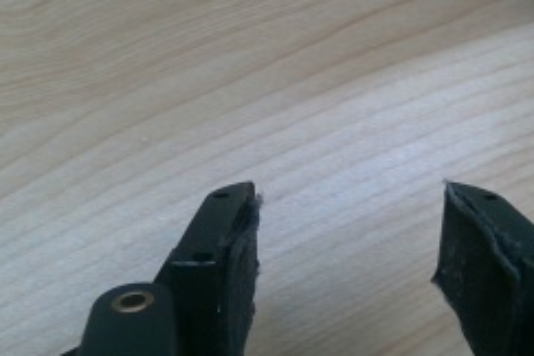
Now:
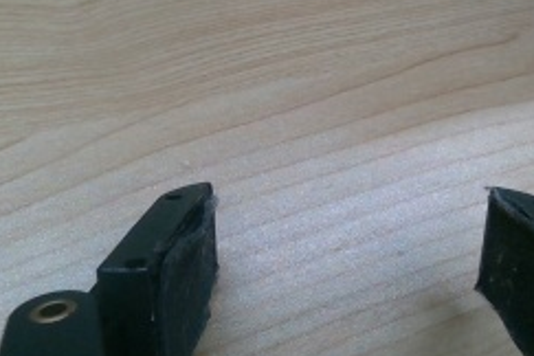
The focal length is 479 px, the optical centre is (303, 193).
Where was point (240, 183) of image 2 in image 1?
[193, 151]
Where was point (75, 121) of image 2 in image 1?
[44, 114]
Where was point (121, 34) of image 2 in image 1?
[75, 30]
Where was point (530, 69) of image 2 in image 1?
[447, 18]
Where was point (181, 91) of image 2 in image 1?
[134, 76]
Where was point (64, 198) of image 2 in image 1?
[44, 181]
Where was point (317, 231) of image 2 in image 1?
[262, 184]
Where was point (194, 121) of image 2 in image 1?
[148, 102]
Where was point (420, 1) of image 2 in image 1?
out of view
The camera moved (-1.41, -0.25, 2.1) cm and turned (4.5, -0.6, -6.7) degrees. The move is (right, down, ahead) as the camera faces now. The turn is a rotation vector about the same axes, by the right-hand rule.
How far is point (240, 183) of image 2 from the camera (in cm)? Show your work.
Match in image 1: (193, 151)
Lens distortion: small
Without the rotation = (193, 151) rotated by (-4.5, 0.6, 6.7) degrees = (202, 177)
Parallax in x = 202 - 240 = -38 px
Pixels from centre = 202 - 303 = -101 px
Depth = (focal length * move right - pixels from centre * move ahead) / parallax = (479 * (-1.41) - (-101) * 2.1) / (-38) = (-675.39 - (-212.1)) / (-38) = -463.29 / (-38) = 12.2 cm
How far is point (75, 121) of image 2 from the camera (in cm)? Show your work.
Match in image 1: (44, 114)
Lens distortion: small
Without the rotation = (44, 114) rotated by (-4.5, 0.6, 6.7) degrees = (62, 124)
Parallax in x = 62 - 75 = -13 px
Pixels from centre = 62 - 303 = -241 px
Depth = (focal length * move right - pixels from centre * move ahead) / parallax = (479 * (-1.41) - (-241) * 2.1) / (-13) = (-675.39 - (-506.1)) / (-13) = -169.29 / (-13) = 13.0 cm
